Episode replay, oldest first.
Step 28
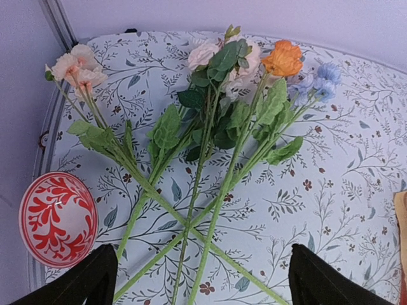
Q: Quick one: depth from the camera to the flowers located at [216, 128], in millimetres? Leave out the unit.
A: 290
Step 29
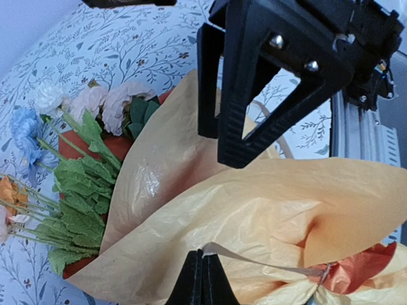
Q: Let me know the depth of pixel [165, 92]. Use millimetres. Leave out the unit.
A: 307
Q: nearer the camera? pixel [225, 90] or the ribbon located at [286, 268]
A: pixel [225, 90]
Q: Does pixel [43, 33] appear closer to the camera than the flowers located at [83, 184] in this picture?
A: Nope.
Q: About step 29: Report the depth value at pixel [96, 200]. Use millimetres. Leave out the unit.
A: 213
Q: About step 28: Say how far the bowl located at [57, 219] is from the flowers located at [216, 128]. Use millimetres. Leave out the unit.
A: 252
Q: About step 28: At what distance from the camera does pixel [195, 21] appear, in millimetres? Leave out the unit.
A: 403
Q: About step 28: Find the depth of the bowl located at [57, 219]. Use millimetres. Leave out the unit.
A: 237
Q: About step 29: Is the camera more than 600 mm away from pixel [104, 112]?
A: Nope.
